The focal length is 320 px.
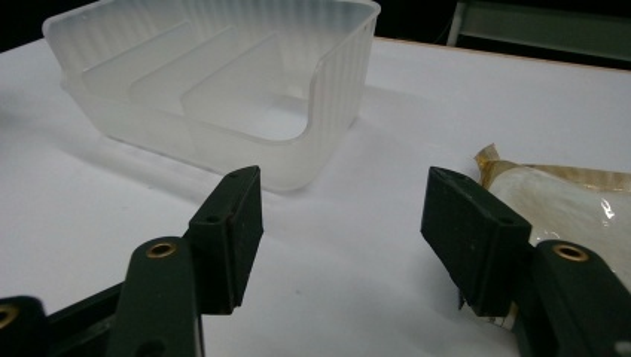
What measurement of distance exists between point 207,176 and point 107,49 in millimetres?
154

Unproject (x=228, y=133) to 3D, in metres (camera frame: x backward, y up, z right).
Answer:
(-0.195, 0.027, -0.052)

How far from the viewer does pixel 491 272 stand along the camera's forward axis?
7.4 cm

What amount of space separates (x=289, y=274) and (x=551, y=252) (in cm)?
13.9

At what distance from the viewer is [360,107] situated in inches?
12.00

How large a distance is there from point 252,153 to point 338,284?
9.2 centimetres

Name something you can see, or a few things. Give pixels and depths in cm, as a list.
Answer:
- packet (564, 197): 16.4 cm

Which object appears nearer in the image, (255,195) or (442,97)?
(255,195)

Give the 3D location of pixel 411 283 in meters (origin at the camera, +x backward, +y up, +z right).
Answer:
(-0.176, -0.058, 0.053)

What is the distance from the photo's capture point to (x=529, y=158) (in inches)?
9.61

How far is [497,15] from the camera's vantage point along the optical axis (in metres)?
1.370

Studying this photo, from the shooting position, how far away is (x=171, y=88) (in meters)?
0.258

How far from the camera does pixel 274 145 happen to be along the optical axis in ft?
0.608

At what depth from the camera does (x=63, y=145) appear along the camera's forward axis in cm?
28.3

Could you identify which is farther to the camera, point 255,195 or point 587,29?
point 587,29

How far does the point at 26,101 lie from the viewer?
0.342m

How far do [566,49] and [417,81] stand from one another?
4.721 ft

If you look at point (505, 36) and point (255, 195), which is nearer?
point (255, 195)
